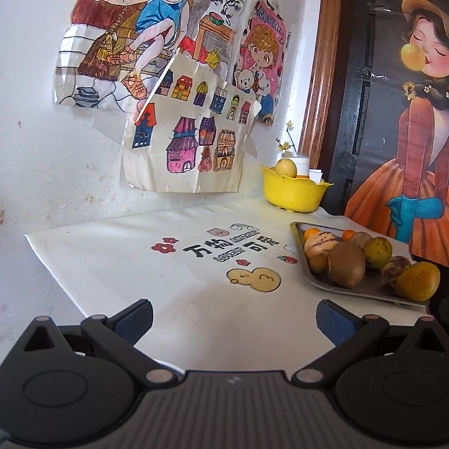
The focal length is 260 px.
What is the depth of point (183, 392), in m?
0.052
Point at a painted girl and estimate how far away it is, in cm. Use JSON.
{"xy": [409, 203], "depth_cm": 84.4}
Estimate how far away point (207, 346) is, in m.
0.182
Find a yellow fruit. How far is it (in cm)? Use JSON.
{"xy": [419, 281], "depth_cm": 26.8}
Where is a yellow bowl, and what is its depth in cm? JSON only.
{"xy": [290, 193], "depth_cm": 66.1}
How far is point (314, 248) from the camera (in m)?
0.355
